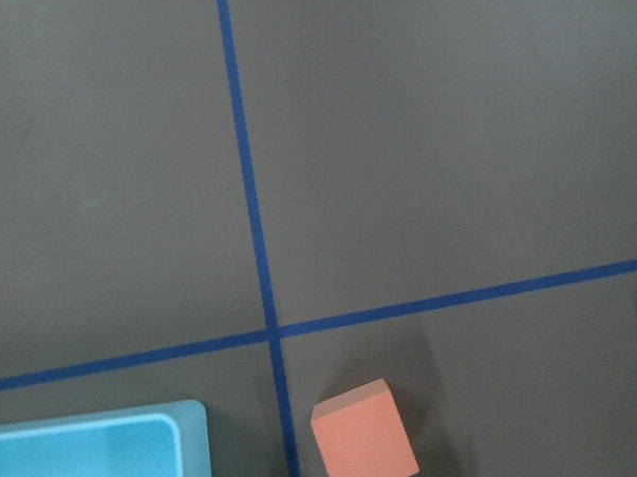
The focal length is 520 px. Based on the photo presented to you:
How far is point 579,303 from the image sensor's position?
0.425 meters

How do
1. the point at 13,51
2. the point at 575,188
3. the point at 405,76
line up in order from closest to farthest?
1. the point at 575,188
2. the point at 405,76
3. the point at 13,51

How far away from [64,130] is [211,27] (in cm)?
16.6

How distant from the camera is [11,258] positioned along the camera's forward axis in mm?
485

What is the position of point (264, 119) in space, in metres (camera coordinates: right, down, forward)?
(-0.049, -0.109, 0.479)

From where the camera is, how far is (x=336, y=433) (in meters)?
0.375

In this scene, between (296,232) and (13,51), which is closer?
(296,232)

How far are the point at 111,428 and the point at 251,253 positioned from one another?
0.615ft

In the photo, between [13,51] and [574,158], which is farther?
[13,51]

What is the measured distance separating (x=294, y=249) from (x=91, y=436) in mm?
231

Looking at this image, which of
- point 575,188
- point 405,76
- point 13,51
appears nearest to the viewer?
point 575,188

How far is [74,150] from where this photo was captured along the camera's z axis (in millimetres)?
495

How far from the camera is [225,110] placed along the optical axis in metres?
0.485

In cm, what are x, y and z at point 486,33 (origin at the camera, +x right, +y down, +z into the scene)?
(15.7, -19.2, 46.8)

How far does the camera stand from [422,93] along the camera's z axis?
466 millimetres

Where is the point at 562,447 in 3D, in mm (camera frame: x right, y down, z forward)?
(202, 174, 411)

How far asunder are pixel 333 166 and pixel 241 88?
0.375 ft

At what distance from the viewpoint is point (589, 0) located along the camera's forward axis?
0.463 metres

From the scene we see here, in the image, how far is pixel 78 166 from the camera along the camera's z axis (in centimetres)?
49.2

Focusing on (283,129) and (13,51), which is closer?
(283,129)

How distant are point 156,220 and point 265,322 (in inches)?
5.31

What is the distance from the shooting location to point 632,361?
414 millimetres

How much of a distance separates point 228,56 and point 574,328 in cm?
39.7
